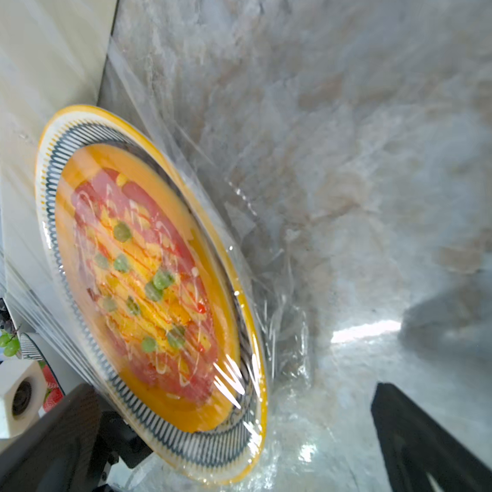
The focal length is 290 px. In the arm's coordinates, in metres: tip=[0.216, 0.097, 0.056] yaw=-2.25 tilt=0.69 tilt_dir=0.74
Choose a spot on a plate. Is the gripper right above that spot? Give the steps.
Plate: at (145, 275)
Going straight down, the gripper lands at: (310, 323)
Gap right in the image ~ -0.099 m
Gap up in the image ~ -0.004 m
Image right, in the arm's axes = (cos(yaw), sin(yaw)) = (cos(-2.25), sin(-2.25)) = (-0.628, -0.778)
Image up, in the arm's axes = (-sin(yaw), cos(yaw)) = (0.778, -0.628)
Move = gap right * image right + gap up * image up = -0.099 * (-0.628, -0.778) + (-0.004) * (0.778, -0.628) = (0.059, 0.080) m
New position = tip + move = (0.216, 0.097) + (0.059, 0.080) = (0.275, 0.177) m
Distance to move = sqrt(0.059**2 + 0.080**2) = 0.099 m
Lined up (within 0.02 m)? 0.099 >= 0.02, so no
